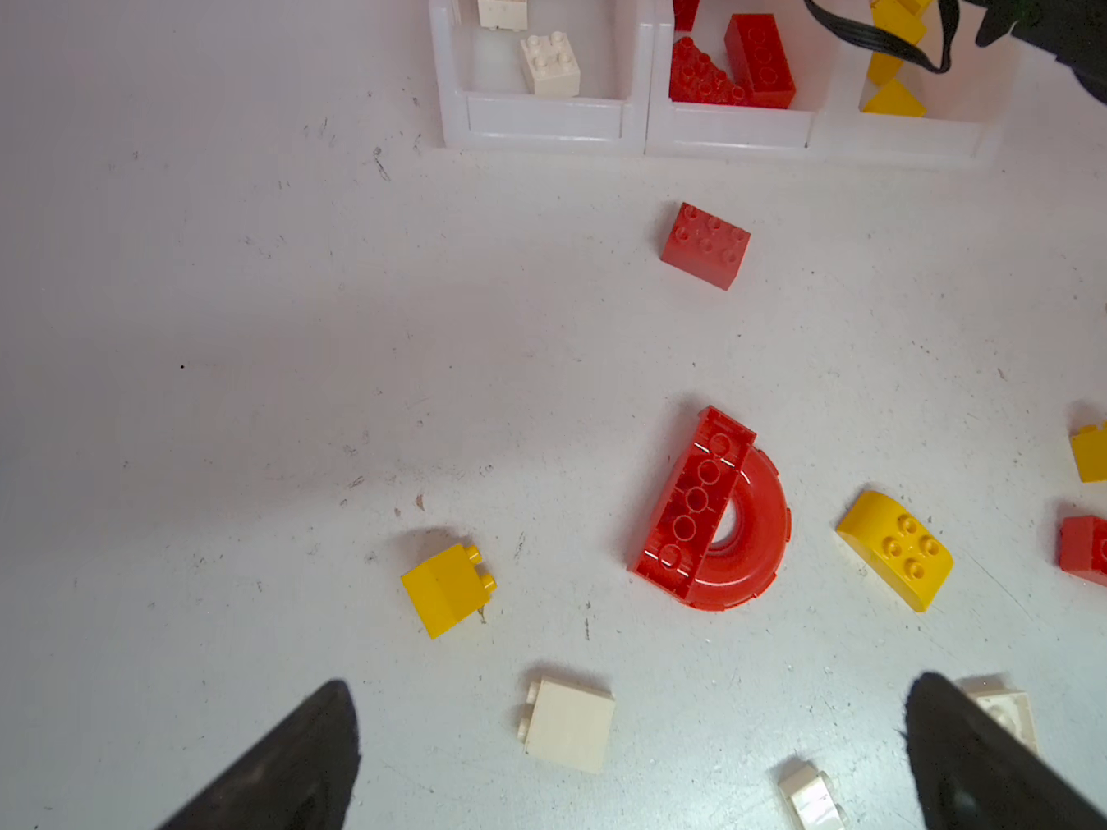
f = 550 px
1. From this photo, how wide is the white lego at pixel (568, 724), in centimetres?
I'd say 4.4 cm.
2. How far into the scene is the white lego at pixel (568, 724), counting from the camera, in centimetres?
26.7 cm or so.
